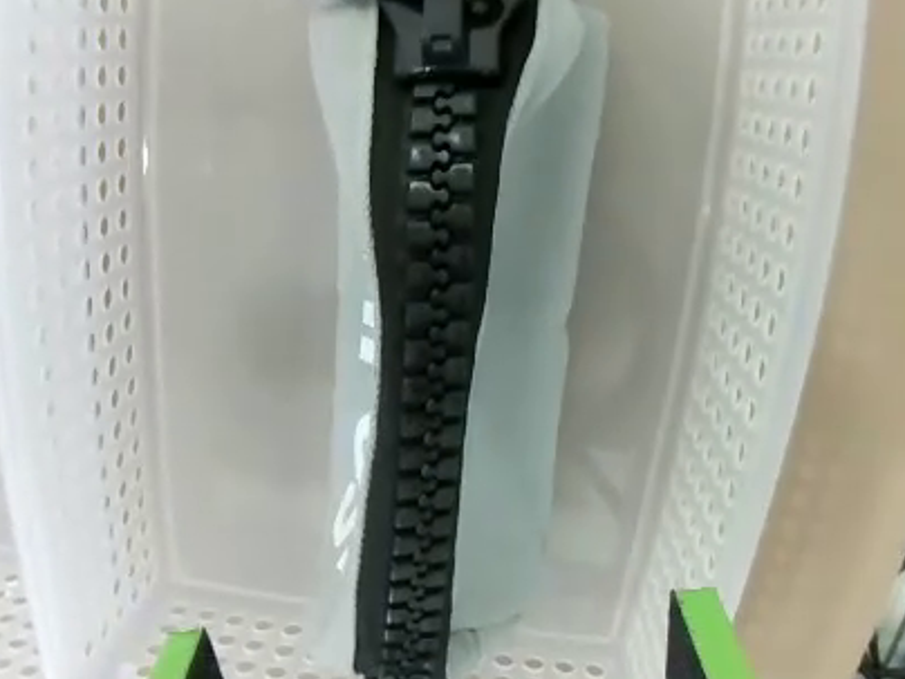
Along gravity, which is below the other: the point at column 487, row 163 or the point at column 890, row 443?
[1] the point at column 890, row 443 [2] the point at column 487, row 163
1
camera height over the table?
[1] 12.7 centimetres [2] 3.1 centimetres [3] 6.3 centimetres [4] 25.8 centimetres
4
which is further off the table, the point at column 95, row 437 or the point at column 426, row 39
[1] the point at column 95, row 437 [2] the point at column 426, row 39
2
